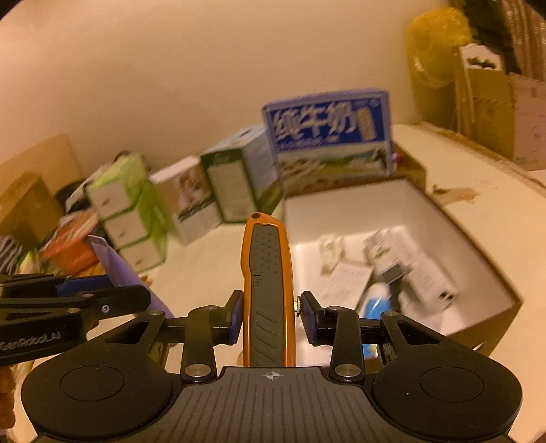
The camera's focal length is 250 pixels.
Q1. Is the distance from the camera to the spot at column 444, row 261 greater than the distance to the spot at column 84, row 79? Yes or no?
A1. No

Q2. How far is the spot at column 346, row 212 from me, looking through this camera? Answer in a sentence.
A2. It's 19.0 in away.

Q3. Tell me how far into the scene the spot at column 349, row 47 sits, measured from the camera. Tell me briefly.
A3. About 37.6 in from the camera.

